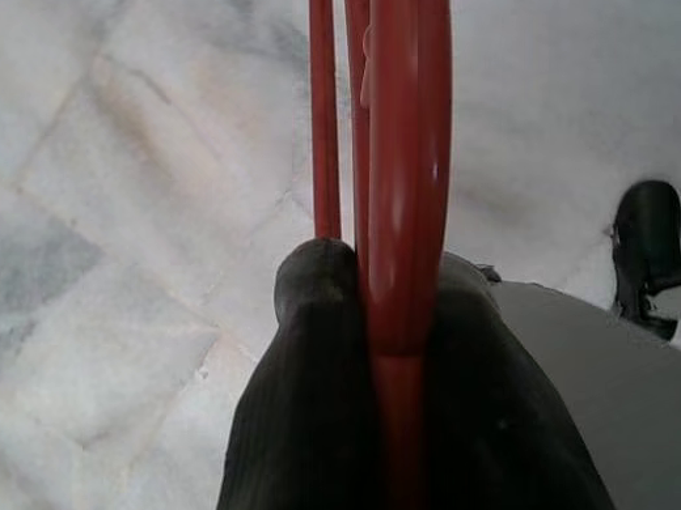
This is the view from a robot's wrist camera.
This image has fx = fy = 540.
Q: Say which is nearer to the lens: the spot at 404,334 or the spot at 98,356. Tell me briefly.
A: Closer: the spot at 404,334
Q: 50 cm: is the spot at 178,404 farther than that from the camera? Yes or no?
A: yes
Q: closer to camera: the spot at 358,382 or the spot at 146,451? Answer in a sentence.
A: The spot at 358,382 is nearer.
Q: Is the spot at 64,271 more distant from the camera than 40 cm? Yes or no?
A: yes
Q: What's the depth to the spot at 662,58? Tell me briefly.
A: Approximately 56.9 cm.
Q: What is the Euclidean distance between the spot at 146,451 and the spot at 358,382? Answer in a sentence.
A: It comes to 71.9 cm.
Q: So how far is the spot at 404,334 from the spot at 662,58? Tell me briefly.
A: ~65.3 cm
